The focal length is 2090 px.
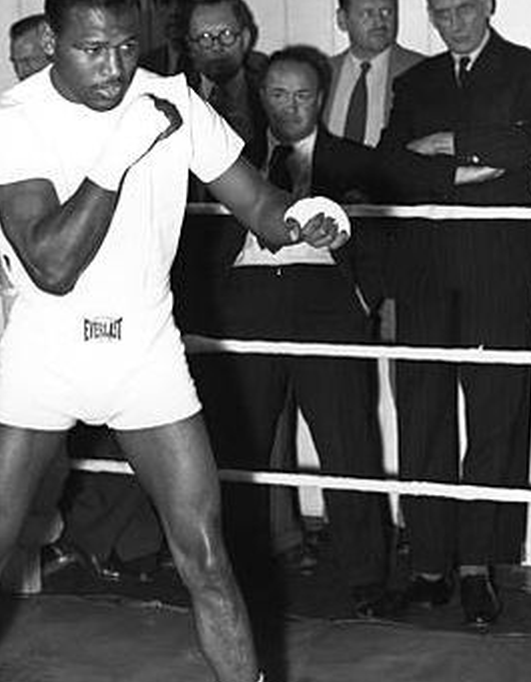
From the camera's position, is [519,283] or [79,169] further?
[519,283]

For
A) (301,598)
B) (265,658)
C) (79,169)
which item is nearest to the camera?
(79,169)

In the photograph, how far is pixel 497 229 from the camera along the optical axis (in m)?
5.45

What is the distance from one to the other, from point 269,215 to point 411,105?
1.90 metres

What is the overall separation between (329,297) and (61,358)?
72.8 inches

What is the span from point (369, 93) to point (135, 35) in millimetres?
2559

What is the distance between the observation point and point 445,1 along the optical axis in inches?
215

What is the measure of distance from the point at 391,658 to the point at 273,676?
0.29 meters

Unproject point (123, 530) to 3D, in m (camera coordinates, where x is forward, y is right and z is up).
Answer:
(5.71, -0.39, -0.52)

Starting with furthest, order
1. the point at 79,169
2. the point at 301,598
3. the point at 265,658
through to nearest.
the point at 301,598
the point at 265,658
the point at 79,169

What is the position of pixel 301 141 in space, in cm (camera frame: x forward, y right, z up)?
(541, 9, 52)

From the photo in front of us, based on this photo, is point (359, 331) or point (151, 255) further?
point (359, 331)

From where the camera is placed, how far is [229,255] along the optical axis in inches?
217

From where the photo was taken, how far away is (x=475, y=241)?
546 centimetres

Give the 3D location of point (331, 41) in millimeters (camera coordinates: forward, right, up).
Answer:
(6406, 202, 917)

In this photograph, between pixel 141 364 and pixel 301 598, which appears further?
pixel 301 598

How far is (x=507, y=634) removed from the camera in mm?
4904

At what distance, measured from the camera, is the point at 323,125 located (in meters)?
5.59

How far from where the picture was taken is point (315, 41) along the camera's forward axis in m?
6.43

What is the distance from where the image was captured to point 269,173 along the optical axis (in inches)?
214

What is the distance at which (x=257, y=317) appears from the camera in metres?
5.44

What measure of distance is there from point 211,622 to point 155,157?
2.76 feet

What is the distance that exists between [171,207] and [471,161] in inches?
73.4
